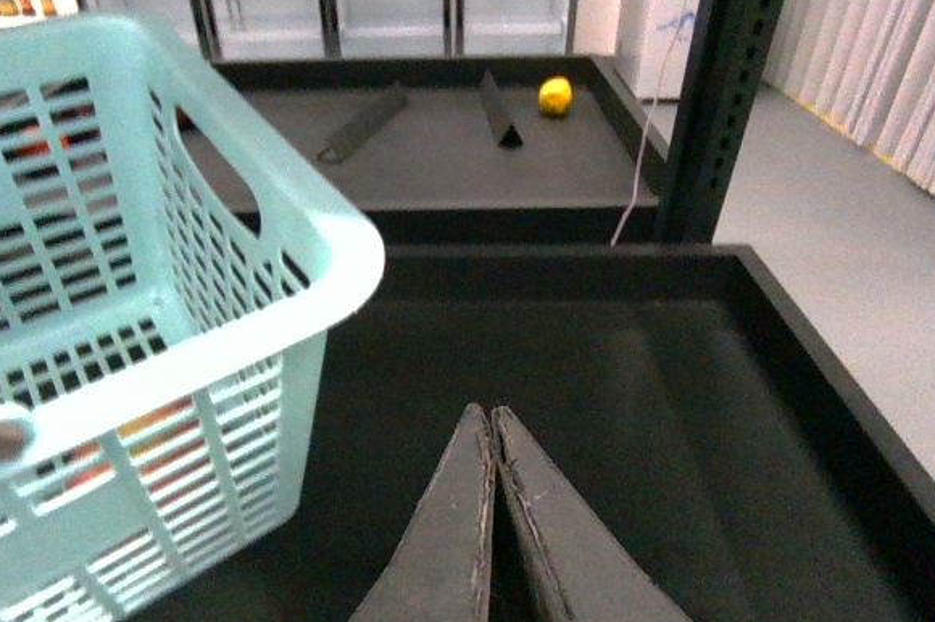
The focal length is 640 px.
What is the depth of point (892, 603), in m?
0.478
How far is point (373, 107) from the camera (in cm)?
130.5
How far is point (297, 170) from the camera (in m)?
0.250
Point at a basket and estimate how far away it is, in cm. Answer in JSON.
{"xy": [100, 298], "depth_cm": 43.4}
